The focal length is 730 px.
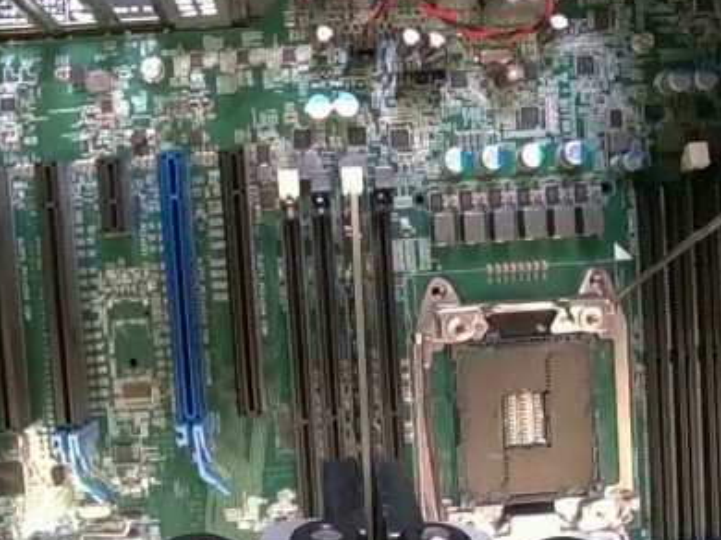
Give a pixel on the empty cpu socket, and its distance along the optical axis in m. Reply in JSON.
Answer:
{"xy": [524, 420], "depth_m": 0.263}

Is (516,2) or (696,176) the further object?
(696,176)

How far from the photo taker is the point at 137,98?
24.6cm

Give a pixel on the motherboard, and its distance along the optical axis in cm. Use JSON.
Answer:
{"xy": [122, 104], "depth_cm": 24.6}

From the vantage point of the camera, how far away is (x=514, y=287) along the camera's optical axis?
0.860 feet

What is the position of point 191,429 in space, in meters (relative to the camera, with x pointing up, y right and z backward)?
(-0.053, -0.057, -0.239)

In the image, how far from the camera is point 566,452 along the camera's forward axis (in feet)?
0.87

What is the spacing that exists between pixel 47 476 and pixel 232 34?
167mm

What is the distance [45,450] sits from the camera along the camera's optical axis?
0.25 m

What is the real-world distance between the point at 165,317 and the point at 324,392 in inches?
2.42

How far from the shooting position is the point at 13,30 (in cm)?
23.6

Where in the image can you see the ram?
(359, 326)

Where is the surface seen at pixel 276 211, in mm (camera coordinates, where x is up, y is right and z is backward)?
(20, -29, -252)

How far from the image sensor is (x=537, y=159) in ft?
0.83

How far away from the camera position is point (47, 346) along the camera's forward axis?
0.24m

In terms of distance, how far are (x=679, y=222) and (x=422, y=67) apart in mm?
106

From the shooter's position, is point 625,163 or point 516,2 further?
point 625,163

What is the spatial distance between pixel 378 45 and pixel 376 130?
1.15 inches

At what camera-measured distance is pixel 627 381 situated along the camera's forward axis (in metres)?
0.27
